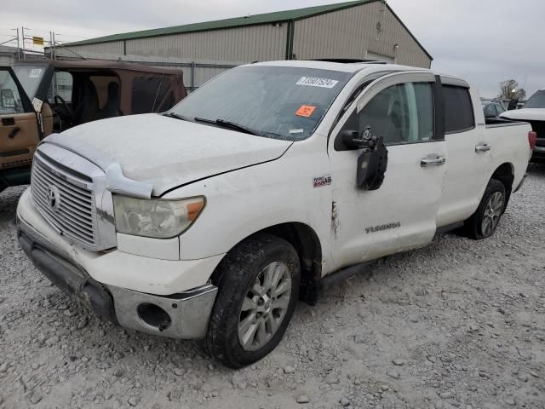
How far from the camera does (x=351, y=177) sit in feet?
10.3

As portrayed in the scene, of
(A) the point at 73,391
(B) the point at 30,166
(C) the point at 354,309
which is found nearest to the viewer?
(A) the point at 73,391

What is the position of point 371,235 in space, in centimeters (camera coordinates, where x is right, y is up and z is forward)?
(74, -23, 345)

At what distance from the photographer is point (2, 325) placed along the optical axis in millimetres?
3096

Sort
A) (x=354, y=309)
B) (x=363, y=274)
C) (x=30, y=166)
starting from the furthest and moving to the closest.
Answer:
1. (x=30, y=166)
2. (x=363, y=274)
3. (x=354, y=309)

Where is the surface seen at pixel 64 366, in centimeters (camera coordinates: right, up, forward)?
(-124, -96, 273)

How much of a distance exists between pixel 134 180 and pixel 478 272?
365 centimetres

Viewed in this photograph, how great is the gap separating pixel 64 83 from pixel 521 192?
873cm

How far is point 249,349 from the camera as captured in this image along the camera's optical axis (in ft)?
9.18

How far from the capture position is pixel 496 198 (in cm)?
535

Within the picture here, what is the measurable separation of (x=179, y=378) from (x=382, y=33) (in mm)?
25879

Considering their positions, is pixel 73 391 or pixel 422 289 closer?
pixel 73 391

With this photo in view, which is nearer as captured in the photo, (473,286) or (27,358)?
(27,358)

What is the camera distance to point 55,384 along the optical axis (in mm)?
2584

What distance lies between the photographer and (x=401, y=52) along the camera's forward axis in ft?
88.8

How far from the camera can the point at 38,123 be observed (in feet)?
17.7

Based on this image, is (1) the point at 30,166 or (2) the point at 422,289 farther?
(1) the point at 30,166

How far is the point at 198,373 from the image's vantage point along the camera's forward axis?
2.78 metres

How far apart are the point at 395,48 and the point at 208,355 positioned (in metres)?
26.8

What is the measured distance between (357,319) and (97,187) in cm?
214

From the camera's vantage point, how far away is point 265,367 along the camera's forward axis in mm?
2873

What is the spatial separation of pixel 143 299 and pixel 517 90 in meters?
45.9

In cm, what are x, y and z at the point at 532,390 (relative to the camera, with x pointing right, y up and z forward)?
(159, -114, 281)
